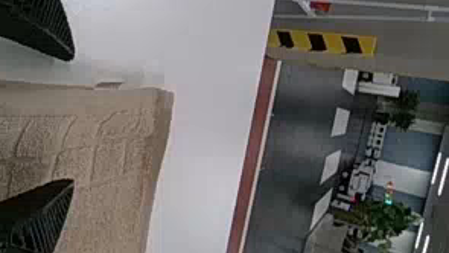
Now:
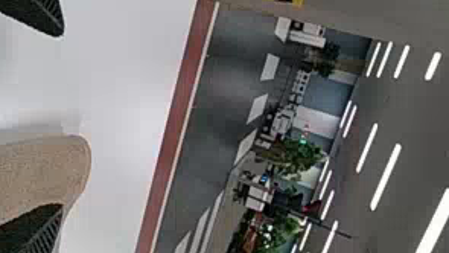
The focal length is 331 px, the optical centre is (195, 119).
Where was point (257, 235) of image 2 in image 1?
out of view
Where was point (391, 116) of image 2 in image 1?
out of view
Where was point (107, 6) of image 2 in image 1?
[159, 77]
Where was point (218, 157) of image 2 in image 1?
[291, 223]
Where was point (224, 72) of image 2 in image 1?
[291, 130]
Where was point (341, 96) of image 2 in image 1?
[428, 148]
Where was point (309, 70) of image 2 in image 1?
[385, 122]
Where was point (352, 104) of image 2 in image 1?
[443, 156]
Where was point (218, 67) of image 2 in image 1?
[284, 126]
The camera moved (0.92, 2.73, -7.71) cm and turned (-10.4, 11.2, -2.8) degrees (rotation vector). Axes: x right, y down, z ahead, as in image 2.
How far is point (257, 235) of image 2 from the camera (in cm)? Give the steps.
Match in image 1: out of view, so can't triangulate
Depth ≈ 1082.0 cm
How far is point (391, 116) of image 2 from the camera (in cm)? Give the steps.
Match in image 1: out of view, so can't triangulate
Depth ≈ 681.5 cm
